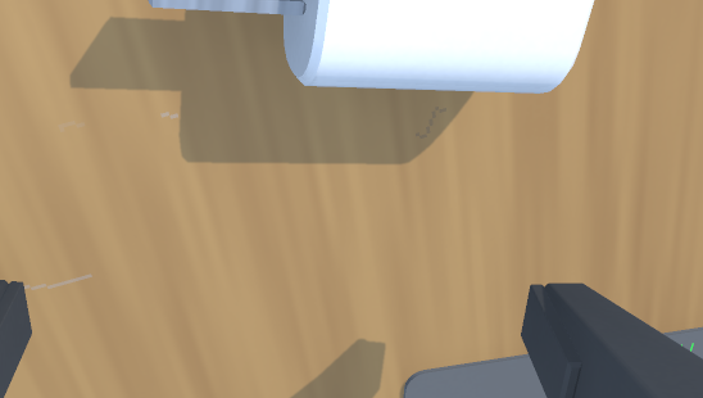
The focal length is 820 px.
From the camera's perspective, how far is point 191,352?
4.82 inches

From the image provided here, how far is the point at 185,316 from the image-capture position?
0.390 feet

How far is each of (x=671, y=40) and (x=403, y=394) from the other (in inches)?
2.72

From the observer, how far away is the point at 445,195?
0.121m

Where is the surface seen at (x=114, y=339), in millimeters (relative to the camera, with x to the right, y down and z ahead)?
(-35, 21, 117)

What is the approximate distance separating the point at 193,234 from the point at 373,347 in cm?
3.7

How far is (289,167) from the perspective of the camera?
11.2cm

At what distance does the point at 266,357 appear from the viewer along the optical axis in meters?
0.127

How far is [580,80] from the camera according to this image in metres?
0.118

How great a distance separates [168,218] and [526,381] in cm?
7.2

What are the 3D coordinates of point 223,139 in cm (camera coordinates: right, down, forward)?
(-1.7, -0.8, 10.7)

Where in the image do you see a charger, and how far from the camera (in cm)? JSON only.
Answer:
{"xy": [422, 5], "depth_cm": 8.8}

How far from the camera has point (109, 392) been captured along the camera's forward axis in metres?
0.122

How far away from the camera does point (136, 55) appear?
3.87 inches
